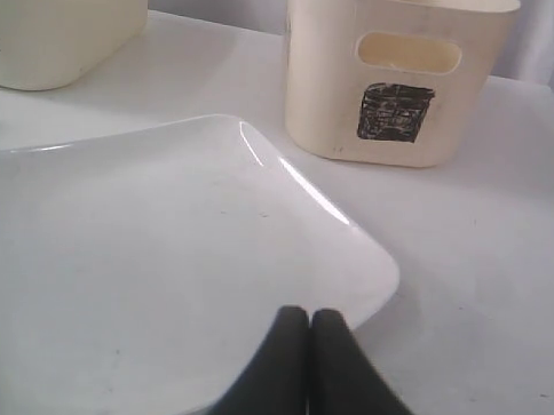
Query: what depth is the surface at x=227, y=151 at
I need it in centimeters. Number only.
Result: 48.3
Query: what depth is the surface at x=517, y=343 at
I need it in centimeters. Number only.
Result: 34.6
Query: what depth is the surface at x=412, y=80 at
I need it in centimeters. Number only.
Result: 42.7
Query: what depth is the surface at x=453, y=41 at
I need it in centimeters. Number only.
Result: 40.0
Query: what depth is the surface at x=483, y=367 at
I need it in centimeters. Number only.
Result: 32.8
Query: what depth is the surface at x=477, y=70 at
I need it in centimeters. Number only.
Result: 42.3
